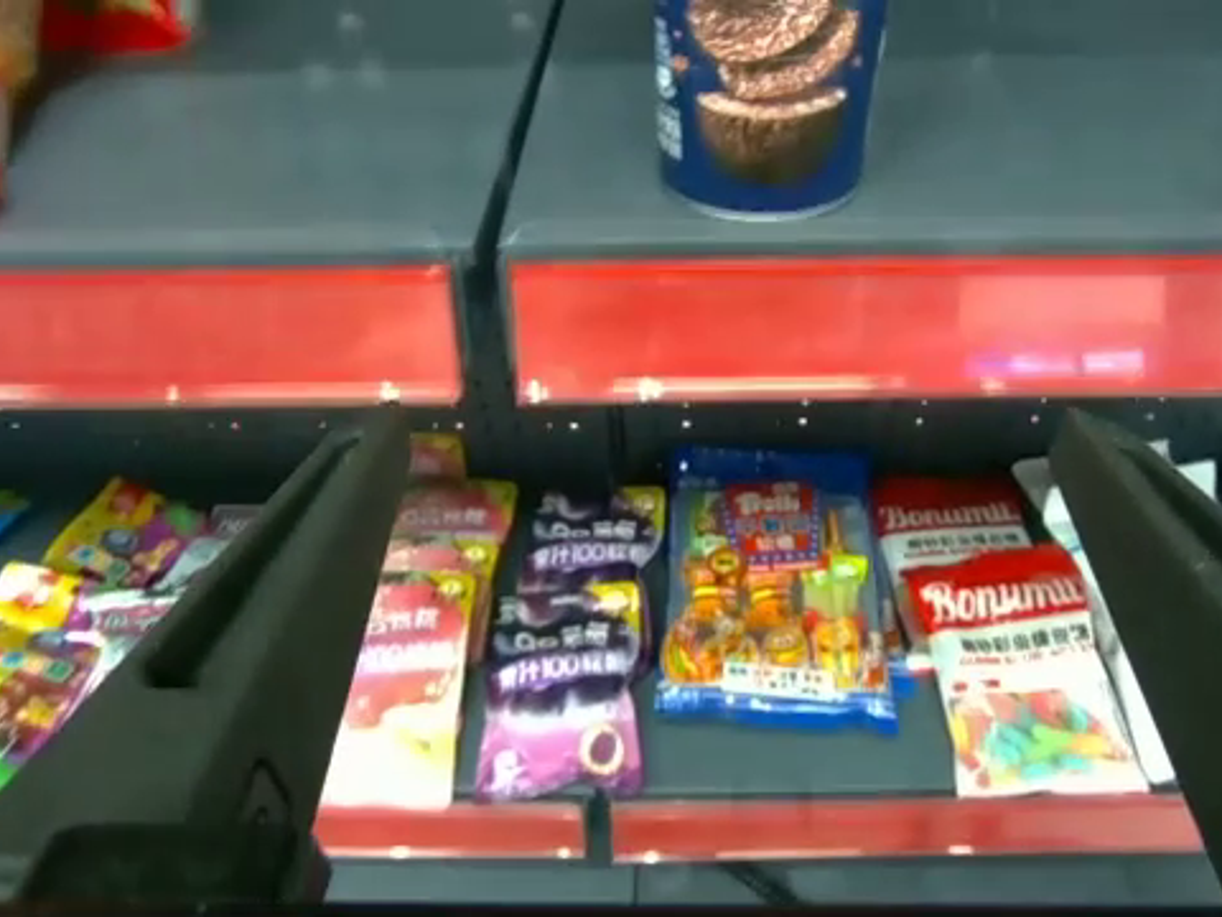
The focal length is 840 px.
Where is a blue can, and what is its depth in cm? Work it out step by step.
Location: (767, 62)
Edge pixels: (660, 109), (869, 109)
Apparent span = 869 - 660 = 209 px
Actual span: about 5.9 cm
Depth = focal length * actual span / apparent span = 840 * 5.9 / 209 = 23.7 cm
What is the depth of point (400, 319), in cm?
24.6
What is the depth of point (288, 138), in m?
0.293
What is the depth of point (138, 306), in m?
0.249
